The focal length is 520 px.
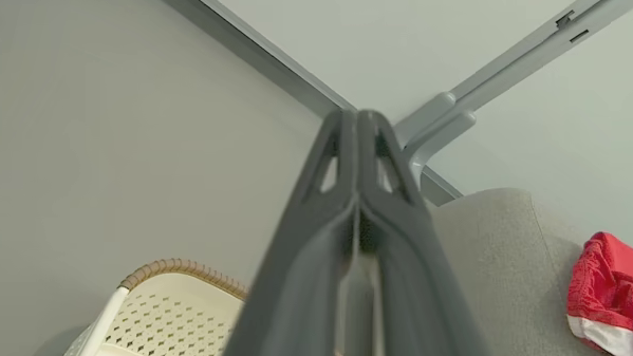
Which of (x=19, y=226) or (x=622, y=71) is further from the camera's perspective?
(x=622, y=71)

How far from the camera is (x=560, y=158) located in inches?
42.10

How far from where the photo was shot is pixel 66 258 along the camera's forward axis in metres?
0.570

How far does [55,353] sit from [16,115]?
0.874 ft

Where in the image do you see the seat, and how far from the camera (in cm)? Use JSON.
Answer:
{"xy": [521, 325], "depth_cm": 57.9}

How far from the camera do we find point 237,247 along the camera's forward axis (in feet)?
2.417

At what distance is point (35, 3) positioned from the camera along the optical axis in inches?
26.96

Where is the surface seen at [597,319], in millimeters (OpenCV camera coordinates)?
(283, 142, 528)

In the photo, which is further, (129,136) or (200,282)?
(129,136)

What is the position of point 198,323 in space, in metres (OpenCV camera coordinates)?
(-0.115, 0.141, 0.535)

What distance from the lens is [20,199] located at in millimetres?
564

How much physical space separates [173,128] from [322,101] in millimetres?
370

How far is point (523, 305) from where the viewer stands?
593mm

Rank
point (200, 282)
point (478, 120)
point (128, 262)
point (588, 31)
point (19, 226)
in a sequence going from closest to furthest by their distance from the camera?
point (200, 282) → point (19, 226) → point (128, 262) → point (588, 31) → point (478, 120)

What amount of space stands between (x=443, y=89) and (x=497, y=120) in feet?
0.446

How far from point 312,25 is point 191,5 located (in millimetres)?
231

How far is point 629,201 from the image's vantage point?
1.147 metres

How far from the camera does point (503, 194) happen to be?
2.375 feet
